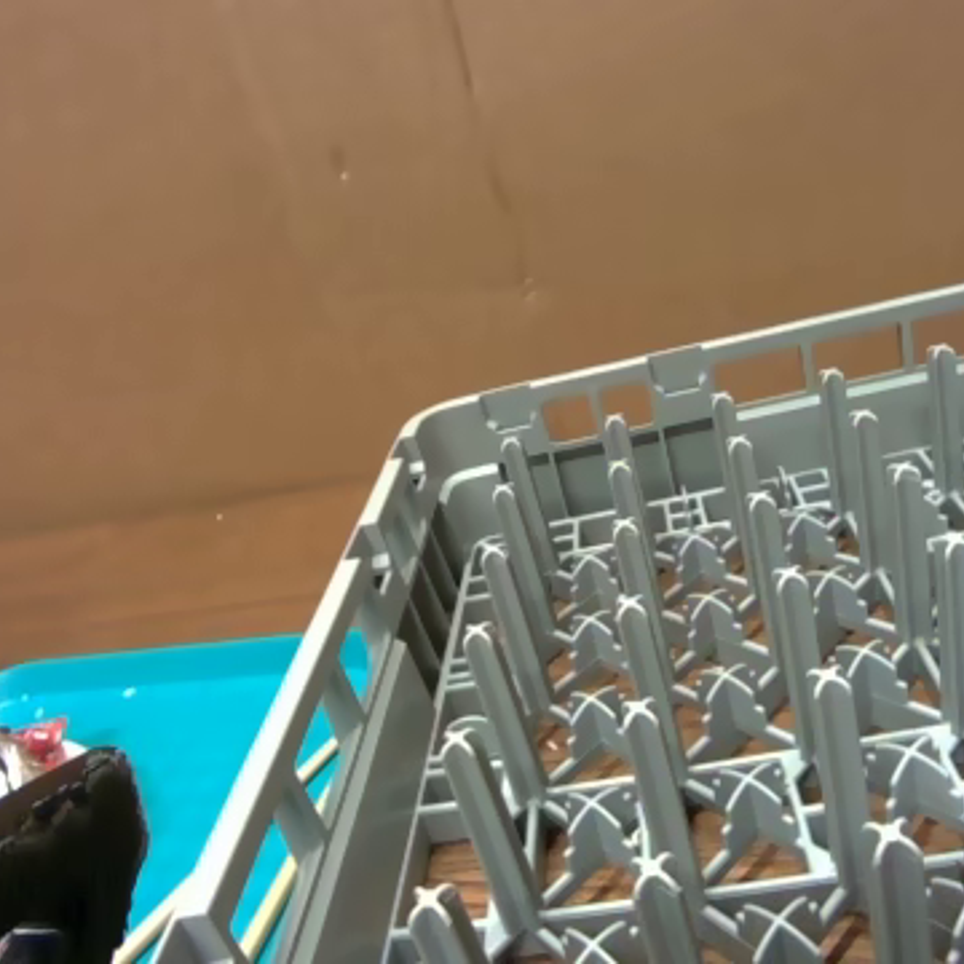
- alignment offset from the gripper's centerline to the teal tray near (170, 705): 20.5 cm to the left, then 22.9 cm down
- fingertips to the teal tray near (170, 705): 42.5 cm
